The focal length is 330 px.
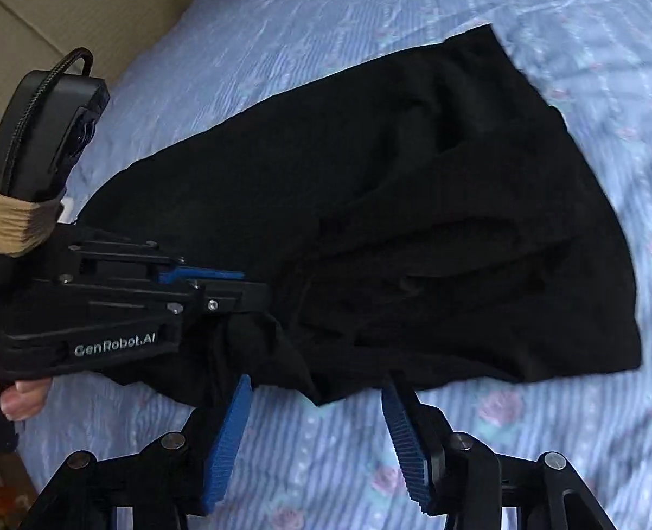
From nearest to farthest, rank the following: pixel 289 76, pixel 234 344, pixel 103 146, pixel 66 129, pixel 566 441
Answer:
1. pixel 66 129
2. pixel 566 441
3. pixel 234 344
4. pixel 289 76
5. pixel 103 146

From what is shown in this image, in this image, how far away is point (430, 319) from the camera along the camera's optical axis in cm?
16.8

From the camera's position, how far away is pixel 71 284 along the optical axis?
0.325 ft

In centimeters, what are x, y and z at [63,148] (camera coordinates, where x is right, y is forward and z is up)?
(-9.9, 9.2, 4.7)

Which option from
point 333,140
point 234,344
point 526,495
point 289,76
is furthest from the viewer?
point 289,76

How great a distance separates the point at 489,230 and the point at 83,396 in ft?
1.45

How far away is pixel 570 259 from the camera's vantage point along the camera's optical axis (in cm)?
14.4

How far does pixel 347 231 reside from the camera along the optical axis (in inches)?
7.38

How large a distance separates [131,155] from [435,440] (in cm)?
57.1

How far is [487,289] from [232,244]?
0.571 ft

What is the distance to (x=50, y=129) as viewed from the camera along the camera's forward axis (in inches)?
3.36

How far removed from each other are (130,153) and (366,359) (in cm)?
52.0

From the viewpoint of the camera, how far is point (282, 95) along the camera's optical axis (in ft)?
0.96

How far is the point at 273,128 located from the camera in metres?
0.27

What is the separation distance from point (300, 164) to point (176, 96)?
39.9 cm

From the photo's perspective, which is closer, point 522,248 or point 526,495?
point 526,495

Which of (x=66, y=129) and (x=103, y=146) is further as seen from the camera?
(x=103, y=146)

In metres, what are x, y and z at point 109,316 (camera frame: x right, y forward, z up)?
(-0.083, 0.107, -0.019)

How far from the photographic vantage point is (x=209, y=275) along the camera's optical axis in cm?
16.7

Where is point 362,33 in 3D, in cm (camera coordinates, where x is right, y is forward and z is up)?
(4.5, 32.9, 27.9)

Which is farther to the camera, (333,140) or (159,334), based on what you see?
(333,140)

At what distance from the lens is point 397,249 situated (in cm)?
17.8

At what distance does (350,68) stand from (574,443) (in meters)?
0.34
